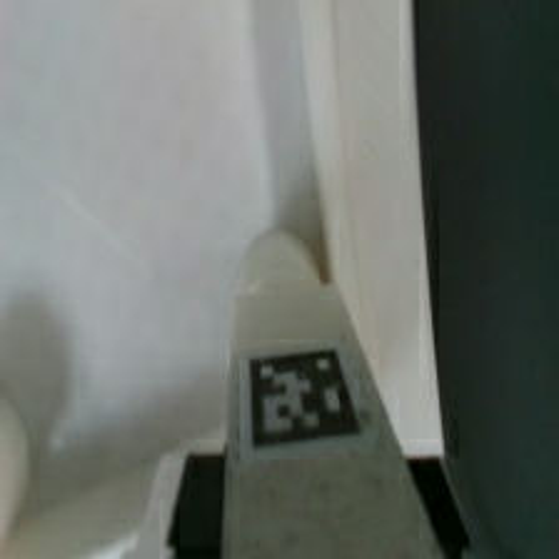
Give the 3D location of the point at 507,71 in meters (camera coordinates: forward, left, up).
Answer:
(0.139, -0.079, 0.040)

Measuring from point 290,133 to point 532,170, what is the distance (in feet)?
0.296

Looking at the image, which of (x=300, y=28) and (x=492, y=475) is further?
(x=492, y=475)

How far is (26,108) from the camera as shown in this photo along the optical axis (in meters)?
0.131

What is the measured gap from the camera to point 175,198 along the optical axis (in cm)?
13.8

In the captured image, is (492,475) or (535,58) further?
(492,475)

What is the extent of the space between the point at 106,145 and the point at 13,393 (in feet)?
0.210

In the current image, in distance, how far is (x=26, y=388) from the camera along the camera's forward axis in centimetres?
14.6

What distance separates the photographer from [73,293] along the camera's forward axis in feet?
0.464

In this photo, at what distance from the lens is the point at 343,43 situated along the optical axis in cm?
12.0

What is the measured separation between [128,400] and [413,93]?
4.62 inches

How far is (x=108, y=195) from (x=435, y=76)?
115 mm

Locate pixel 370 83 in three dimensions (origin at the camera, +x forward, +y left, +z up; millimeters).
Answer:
(121, -27, 33)

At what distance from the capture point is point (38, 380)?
0.479 feet

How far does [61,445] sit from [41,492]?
0.035 ft

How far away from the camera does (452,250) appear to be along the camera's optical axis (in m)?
0.149

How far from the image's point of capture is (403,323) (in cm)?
13.3

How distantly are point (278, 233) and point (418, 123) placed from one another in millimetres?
51

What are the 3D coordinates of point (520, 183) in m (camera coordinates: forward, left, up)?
(0.146, -0.088, 0.019)

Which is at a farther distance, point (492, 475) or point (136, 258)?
point (492, 475)

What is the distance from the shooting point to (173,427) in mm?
143
